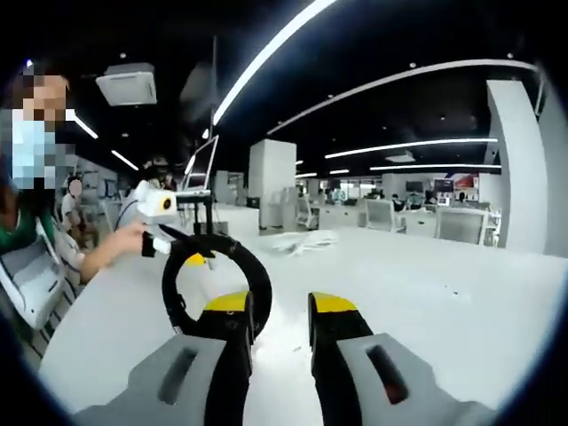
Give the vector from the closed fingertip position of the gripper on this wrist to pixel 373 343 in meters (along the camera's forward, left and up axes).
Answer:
(-0.075, -0.023, 0.005)

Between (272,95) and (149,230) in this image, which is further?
(272,95)

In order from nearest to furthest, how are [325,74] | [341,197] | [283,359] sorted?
1. [283,359]
2. [325,74]
3. [341,197]

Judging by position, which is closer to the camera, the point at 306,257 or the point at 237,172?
the point at 306,257

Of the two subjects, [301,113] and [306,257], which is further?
[301,113]

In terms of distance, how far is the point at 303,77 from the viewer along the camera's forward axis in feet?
7.797

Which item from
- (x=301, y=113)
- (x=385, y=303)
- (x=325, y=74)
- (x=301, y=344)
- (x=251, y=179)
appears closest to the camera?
(x=301, y=344)

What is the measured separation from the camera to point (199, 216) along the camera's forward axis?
1.867 m

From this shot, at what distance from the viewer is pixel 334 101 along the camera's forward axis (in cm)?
299.3

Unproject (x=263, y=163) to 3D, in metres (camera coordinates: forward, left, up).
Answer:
(4.946, 0.534, 1.326)

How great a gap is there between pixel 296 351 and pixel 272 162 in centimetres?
509.8

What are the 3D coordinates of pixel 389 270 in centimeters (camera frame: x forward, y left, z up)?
(37.6, -24.9, -13.5)

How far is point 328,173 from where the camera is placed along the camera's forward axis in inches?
223.70

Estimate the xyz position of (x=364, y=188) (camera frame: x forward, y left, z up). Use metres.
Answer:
(5.058, -2.351, 0.702)

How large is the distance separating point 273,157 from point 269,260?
4852mm

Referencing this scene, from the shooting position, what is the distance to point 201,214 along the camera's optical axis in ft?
6.286

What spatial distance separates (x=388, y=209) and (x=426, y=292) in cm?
206.5

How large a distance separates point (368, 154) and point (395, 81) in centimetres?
296.4

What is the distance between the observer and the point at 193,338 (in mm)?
57

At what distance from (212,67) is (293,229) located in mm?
3474

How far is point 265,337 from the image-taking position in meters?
0.186

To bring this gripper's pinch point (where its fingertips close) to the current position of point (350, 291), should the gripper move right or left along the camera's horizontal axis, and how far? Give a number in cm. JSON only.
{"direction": "right", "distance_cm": 10.9}

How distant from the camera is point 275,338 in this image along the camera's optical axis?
7.26 inches

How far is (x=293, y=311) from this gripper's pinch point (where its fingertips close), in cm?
14.6

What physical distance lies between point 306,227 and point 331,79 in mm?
2653

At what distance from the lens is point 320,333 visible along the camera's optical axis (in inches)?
2.68

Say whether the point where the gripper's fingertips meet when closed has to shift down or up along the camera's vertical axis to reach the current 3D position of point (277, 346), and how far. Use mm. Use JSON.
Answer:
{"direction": "down", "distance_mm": 93}
